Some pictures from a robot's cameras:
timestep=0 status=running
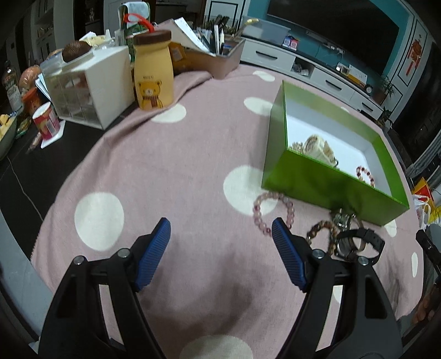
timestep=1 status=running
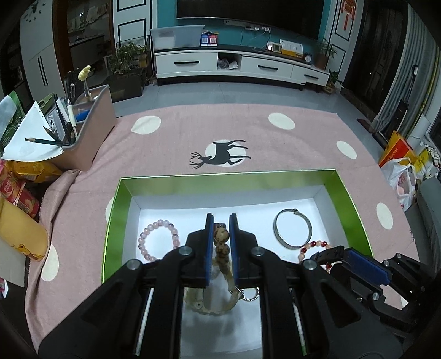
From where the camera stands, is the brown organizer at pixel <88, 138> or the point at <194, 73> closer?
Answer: The brown organizer at pixel <88, 138>, it seems.
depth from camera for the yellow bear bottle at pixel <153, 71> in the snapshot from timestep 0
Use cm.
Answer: About 21.3 cm from the camera.
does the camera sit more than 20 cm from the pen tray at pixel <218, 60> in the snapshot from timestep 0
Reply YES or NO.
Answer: YES
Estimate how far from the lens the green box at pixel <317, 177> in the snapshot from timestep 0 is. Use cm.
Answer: 16.6 cm.
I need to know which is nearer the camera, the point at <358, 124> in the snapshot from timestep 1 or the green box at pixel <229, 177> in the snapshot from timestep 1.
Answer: It looks like the green box at pixel <229, 177> in the snapshot from timestep 1 is nearer.
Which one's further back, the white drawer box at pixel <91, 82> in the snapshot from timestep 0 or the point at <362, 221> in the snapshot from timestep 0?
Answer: The more distant is the point at <362, 221> in the snapshot from timestep 0.
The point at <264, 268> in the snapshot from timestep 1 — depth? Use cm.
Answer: Its depth is about 6.6 cm.
